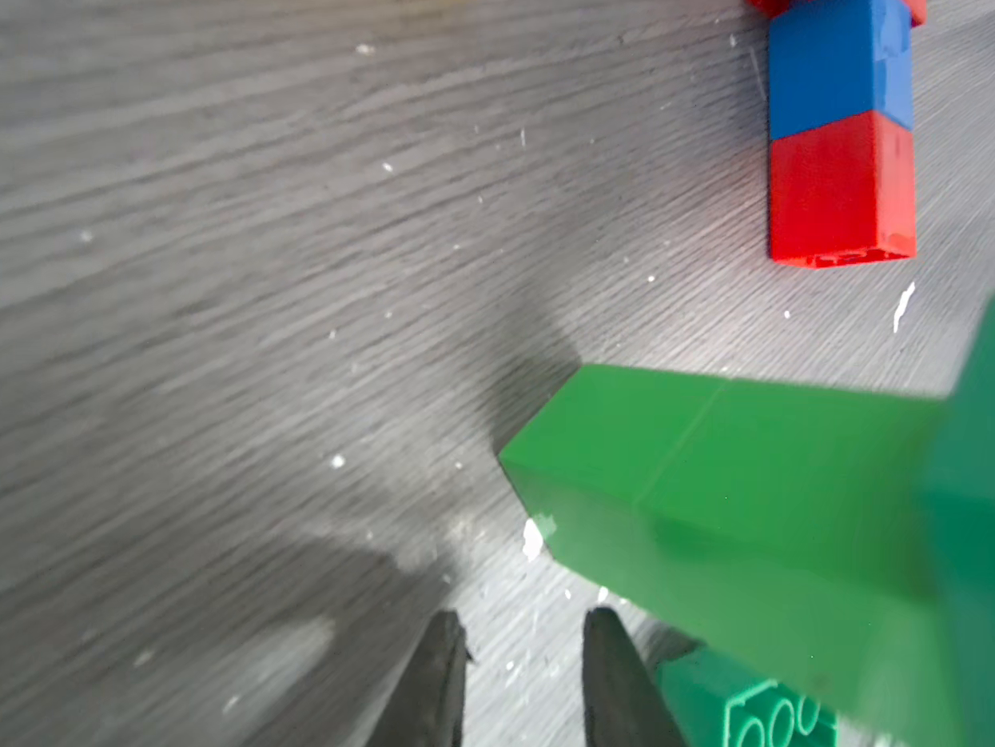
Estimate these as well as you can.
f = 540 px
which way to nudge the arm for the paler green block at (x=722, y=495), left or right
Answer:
Right, no doubt.
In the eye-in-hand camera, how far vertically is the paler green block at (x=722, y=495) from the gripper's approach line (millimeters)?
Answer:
Offset is 35 mm up.
